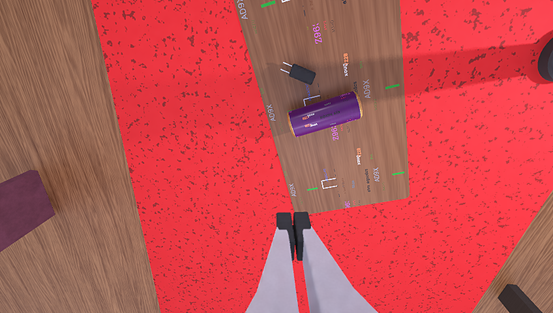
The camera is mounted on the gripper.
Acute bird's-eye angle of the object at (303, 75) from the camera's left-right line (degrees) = 21
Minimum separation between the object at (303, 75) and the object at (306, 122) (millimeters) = 34
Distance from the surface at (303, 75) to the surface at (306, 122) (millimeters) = 84
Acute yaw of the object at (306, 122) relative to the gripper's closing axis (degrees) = 19
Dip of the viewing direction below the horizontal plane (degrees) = 65
